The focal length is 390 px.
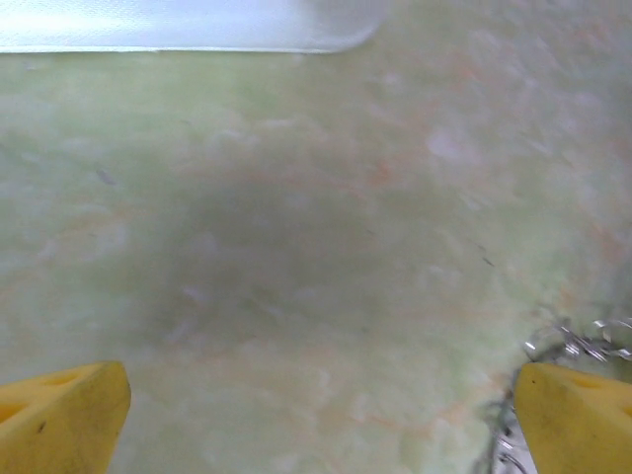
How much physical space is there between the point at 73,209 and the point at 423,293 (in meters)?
0.164

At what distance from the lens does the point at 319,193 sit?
193 millimetres

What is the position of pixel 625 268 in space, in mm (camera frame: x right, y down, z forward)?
(183, 19, 227)

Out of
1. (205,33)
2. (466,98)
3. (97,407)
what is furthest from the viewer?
(466,98)

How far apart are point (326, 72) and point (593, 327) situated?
0.667 feet

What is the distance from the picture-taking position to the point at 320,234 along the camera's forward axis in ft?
0.615

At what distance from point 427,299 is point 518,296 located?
54mm

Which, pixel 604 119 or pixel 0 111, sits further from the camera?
pixel 604 119

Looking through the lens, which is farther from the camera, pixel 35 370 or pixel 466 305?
pixel 466 305

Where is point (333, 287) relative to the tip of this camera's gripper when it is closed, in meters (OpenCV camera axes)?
(0.007, -0.006, 0.088)

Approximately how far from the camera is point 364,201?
197mm

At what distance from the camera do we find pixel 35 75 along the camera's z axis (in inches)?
6.85

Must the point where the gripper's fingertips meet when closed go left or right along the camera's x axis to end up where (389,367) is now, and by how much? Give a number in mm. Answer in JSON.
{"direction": "right", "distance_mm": 33}

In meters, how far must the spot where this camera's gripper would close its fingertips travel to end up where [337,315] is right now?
0.085

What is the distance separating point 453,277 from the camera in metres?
0.199

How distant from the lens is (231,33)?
0.600ft

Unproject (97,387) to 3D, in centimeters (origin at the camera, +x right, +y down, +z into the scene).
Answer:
(-4.7, 3.2, 8.2)

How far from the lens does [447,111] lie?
22.4 cm

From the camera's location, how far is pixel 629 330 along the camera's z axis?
217 mm

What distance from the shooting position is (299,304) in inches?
6.97

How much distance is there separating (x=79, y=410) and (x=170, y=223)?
105 millimetres

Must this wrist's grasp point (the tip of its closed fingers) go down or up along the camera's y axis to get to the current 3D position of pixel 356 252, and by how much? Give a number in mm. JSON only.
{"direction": "up", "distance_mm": 22}

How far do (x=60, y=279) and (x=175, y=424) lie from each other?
0.075m

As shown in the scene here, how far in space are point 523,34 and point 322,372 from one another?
0.825 ft

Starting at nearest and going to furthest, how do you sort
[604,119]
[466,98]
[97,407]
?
[97,407] → [466,98] → [604,119]

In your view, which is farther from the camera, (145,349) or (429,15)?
(429,15)

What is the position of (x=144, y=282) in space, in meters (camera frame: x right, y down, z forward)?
(-0.073, 0.020, 0.164)
